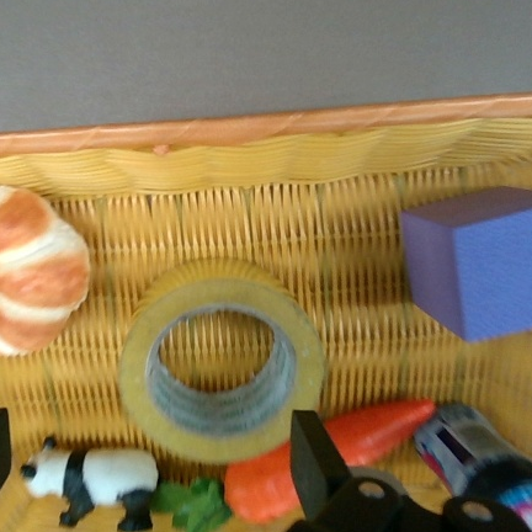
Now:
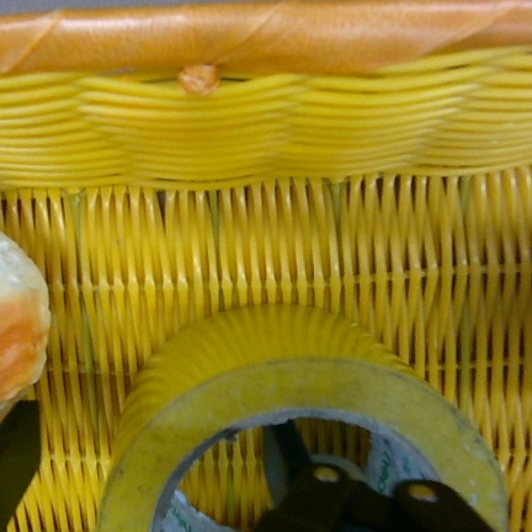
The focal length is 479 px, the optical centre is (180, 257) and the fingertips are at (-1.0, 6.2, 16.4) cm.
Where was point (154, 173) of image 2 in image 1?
[144, 186]
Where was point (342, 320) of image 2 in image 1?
[252, 265]
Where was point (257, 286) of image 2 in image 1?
[204, 248]
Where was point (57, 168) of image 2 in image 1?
[91, 185]
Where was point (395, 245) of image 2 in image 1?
[281, 223]
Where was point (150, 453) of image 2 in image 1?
[145, 327]
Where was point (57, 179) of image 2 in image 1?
[91, 190]
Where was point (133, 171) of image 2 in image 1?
[132, 185]
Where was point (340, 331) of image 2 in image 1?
[245, 269]
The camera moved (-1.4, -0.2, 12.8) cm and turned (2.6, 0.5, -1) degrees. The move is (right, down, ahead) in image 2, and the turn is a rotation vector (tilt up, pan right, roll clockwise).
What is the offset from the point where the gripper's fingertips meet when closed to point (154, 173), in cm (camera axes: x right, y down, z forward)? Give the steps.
In image 1: (144, 186)
Lens distortion: small
With the camera's turn undone = (144, 186) rotated by (-2.6, -0.5, 1) degrees = (141, 207)
Parallax in y = 207 - 173 = 34 px
Pixels from centre = 207 - 257 = -50 px
Depth = (focal length * move down - pixels from centre * move ahead) / parallax = (479 * (-0.2) - (-50) * 12.8) / 34 = (-95.8 - (-640)) / 34 = 544.2 / 34 = 16.0 cm
Right of the camera = (x - centre x) * depth / focal length = (154 - 180) * 16.0 / 479 = -0.9 cm
Down from the camera = (y - centre y) * depth / focal length = (173 - 257) * 16.0 / 479 = -2.8 cm
From the fingertips = (right, down, depth) - fingertips = (-0.9, -2.8, 16.0) - (-1.0, 6.2, 16.4) = (0.1, -9.0, -0.4) cm
If I closed now, would that point be between the fingertips? no
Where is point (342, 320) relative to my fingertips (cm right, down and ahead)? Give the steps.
In image 1: (252, 265)
Lens distortion: small
With the camera's turn undone = (252, 265) rotated by (-2.6, -0.5, 1) degrees = (248, 288)
Parallax in x = 248 - 342 = -94 px
Pixels from centre = 248 - 180 = 68 px
Depth = (focal length * move right - pixels from centre * move ahead) / parallax = (479 * (-1.4) - 68 * 12.8) / (-94) = (-670.6 - 870.4) / (-94) = -1541 / (-94) = 16.4 cm
Right of the camera = (x - centre x) * depth / focal length = (342 - 180) * 16.4 / 479 = 5.5 cm
Down from the camera = (y - centre y) * depth / focal length = (320 - 257) * 16.4 / 479 = 2.2 cm
From the fingertips = (right, down, depth) - fingertips = (5.5, 2.2, 16.4) - (-1.0, 6.2, 16.4) = (6.5, -4.0, 0.0) cm
If I closed now, would that point be between the fingertips? no
